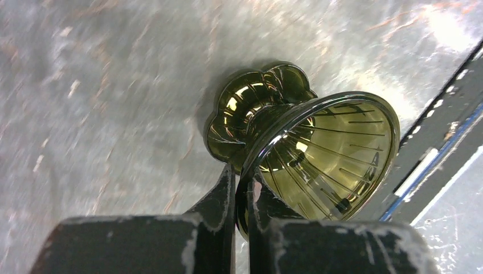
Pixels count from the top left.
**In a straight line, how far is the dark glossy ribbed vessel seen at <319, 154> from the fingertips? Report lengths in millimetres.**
That's about 65 millimetres.

